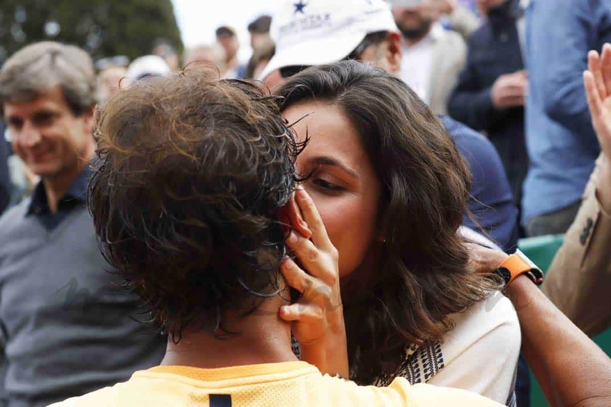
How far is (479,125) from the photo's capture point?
15.4 feet

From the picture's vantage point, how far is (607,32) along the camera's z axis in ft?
12.3

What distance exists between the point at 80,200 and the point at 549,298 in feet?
6.59

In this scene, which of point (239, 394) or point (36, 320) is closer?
point (239, 394)

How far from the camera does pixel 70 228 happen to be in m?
3.30

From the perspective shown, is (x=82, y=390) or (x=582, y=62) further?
(x=582, y=62)

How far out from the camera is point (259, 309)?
1.42m

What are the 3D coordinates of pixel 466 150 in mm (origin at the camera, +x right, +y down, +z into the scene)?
(558, -182, 2699)

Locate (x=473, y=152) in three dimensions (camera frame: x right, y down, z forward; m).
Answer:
(0.60, -0.18, 2.76)

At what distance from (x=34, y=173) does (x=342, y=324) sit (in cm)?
233

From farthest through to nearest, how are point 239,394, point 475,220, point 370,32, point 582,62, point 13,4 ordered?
point 13,4, point 582,62, point 370,32, point 475,220, point 239,394

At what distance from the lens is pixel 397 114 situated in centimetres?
200

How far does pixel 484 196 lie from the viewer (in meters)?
2.70

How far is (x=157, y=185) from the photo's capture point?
4.31 feet

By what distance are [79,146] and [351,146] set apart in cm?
204

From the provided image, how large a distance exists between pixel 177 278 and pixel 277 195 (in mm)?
232

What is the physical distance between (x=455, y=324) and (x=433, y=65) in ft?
13.1

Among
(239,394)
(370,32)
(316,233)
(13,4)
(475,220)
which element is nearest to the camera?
(239,394)

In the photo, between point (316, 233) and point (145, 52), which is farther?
point (145, 52)

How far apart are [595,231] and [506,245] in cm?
35

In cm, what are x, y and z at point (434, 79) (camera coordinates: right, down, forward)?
(92, -89, 556)

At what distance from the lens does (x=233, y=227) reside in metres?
1.34

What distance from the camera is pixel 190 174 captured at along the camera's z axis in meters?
1.30
